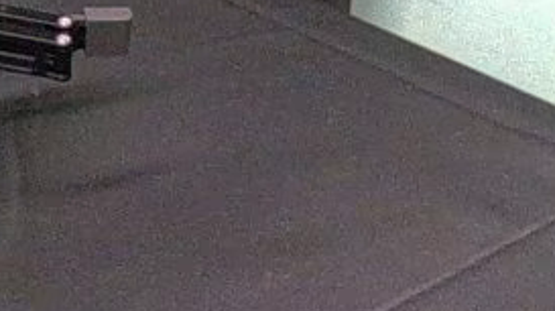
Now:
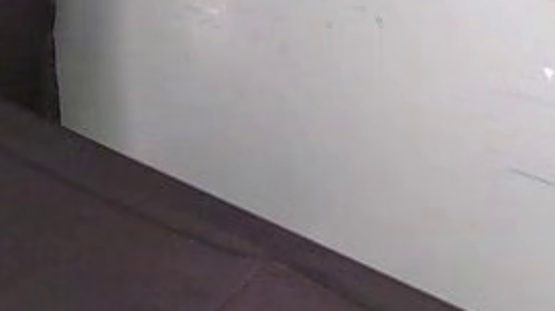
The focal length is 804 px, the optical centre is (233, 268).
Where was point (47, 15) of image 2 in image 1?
out of view
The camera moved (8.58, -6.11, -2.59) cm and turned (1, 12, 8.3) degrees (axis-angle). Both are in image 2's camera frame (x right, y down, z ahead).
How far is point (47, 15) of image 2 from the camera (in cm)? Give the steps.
In image 1: out of view, so can't triangulate
Depth by eye ≈ 78.2 cm
